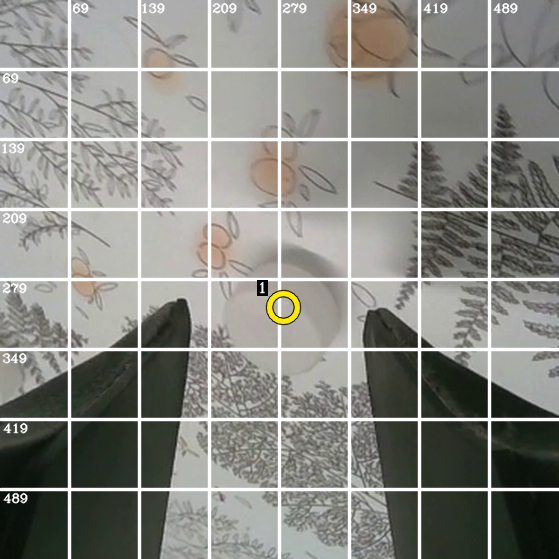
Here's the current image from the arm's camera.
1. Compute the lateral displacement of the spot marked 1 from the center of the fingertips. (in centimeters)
Right by 0.2 centimetres.
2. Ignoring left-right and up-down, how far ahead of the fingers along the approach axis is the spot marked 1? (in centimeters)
1.4 centimetres.
